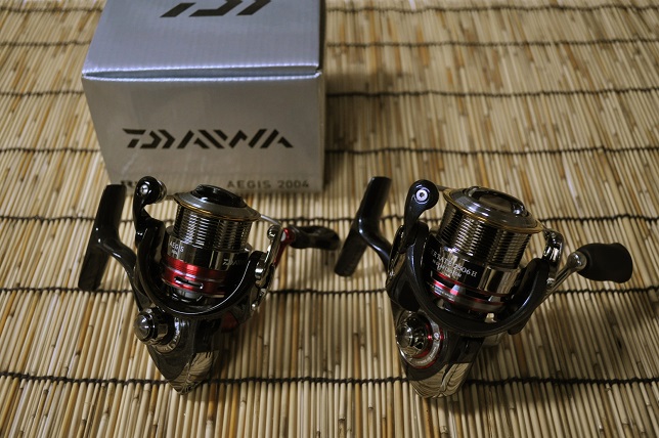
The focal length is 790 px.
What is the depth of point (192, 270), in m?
0.36
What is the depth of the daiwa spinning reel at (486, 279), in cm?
40.5
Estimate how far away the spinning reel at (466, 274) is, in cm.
40.5
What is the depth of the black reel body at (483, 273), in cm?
40.5
